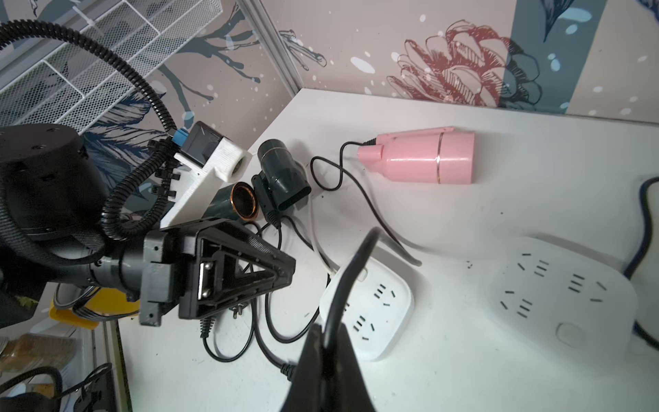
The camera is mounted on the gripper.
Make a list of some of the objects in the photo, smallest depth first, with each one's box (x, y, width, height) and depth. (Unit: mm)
white power strip: [486, 238, 152, 136]; 202 mm
white power strip: [319, 258, 95, 103]; 272 mm
pink hair dryer: [358, 127, 117, 57]; 299 mm
dark green hair dryer: [252, 139, 59, 89]; 422 mm

